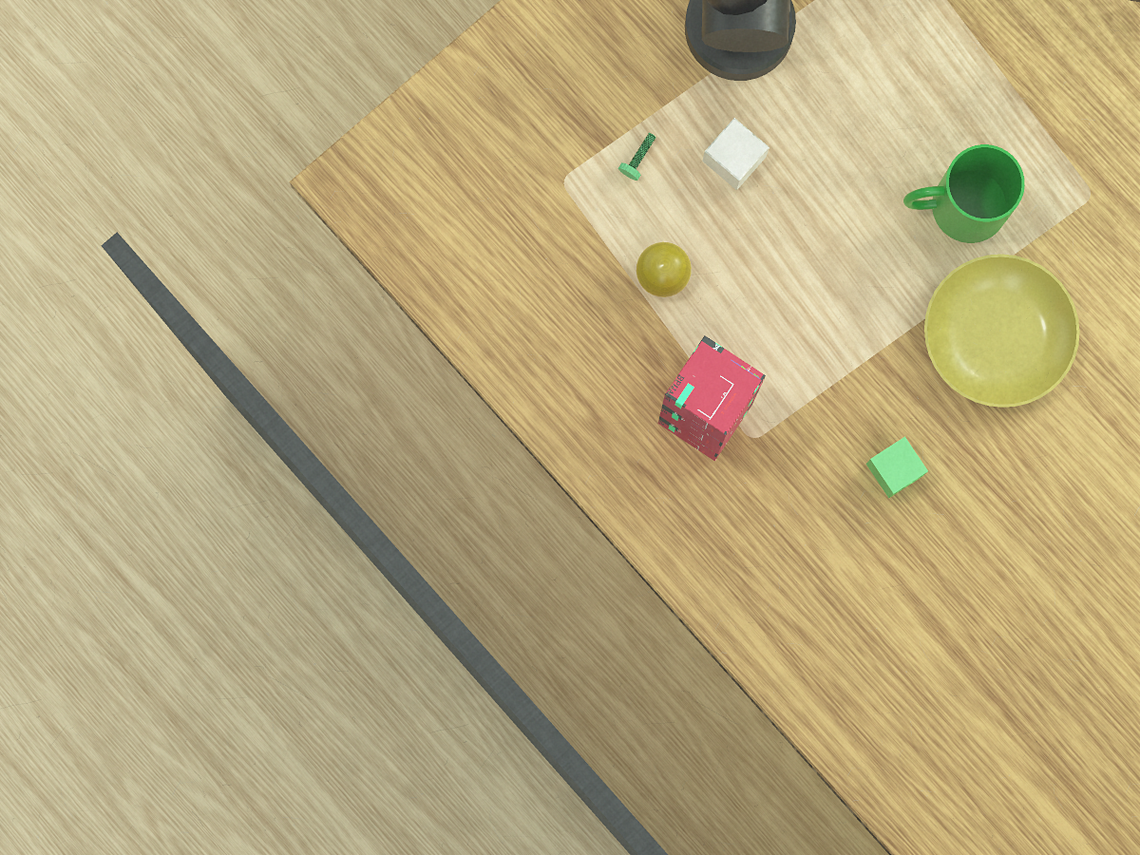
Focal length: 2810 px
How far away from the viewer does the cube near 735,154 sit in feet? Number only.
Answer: 9.4
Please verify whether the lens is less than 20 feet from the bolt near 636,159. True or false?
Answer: True
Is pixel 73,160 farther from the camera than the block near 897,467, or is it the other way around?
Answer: pixel 73,160
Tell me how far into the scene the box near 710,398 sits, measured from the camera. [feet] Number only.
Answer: 8.8
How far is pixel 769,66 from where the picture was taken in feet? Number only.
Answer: 9.5
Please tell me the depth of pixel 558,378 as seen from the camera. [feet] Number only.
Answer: 9.5
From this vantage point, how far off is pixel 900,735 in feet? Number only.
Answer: 9.3
